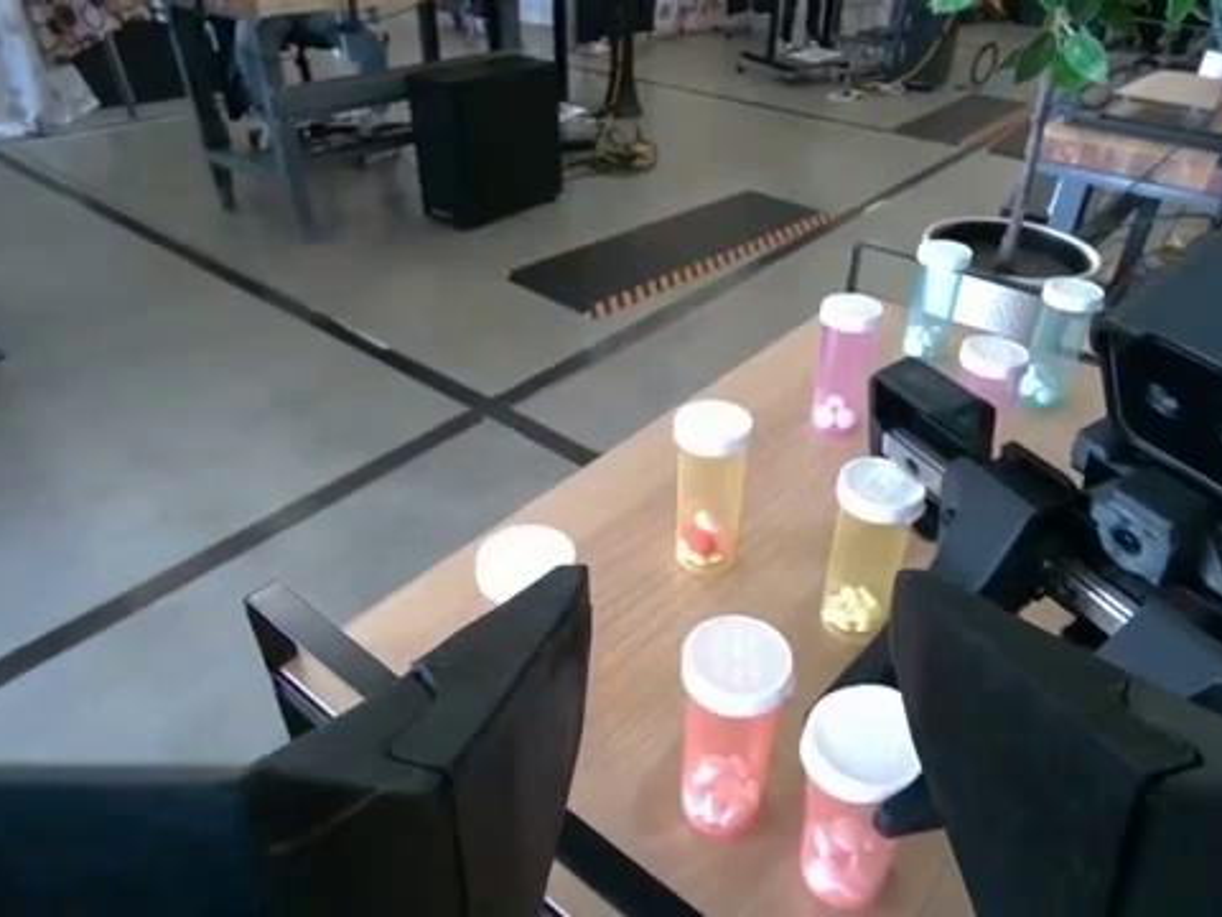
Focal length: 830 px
If the image were mistakenly rotated 180 degrees, which side of centre would the yellow bottle seen at <877, 492> land on, left or right?

left

Suppose the photo is turned upside down. Does the yellow bottle seen at <877, 492> end up nearer the top than the pink translucent medicine bottle seen at <737, 650>?

no

